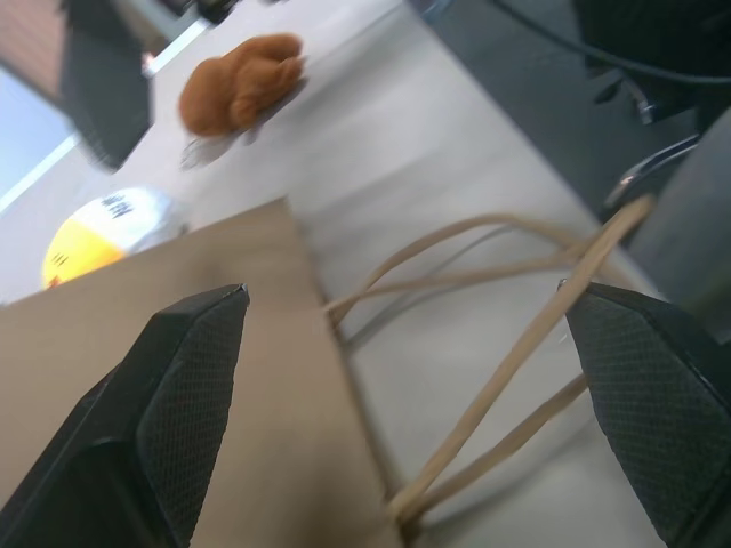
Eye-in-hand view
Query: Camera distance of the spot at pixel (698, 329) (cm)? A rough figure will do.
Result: 7 cm.
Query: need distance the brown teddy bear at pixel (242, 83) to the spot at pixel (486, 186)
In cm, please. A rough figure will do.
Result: 24 cm.
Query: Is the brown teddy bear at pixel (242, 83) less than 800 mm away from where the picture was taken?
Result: Yes.
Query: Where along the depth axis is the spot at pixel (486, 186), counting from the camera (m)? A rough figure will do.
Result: 0.18 m.
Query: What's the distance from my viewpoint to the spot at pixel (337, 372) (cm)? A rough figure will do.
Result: 16 cm.
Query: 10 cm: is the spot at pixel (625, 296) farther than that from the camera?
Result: No.
